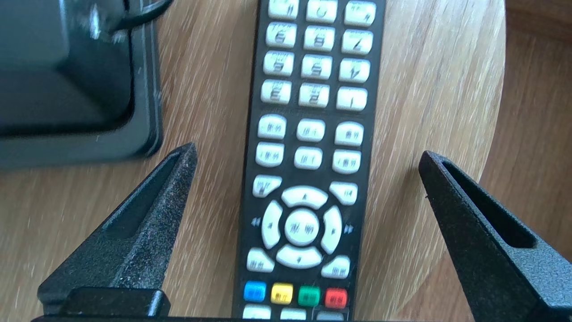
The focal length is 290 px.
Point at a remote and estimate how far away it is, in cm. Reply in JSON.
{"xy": [318, 35], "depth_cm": 11.1}
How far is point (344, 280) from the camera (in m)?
0.112
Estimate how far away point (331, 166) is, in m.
0.111
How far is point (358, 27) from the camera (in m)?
0.111
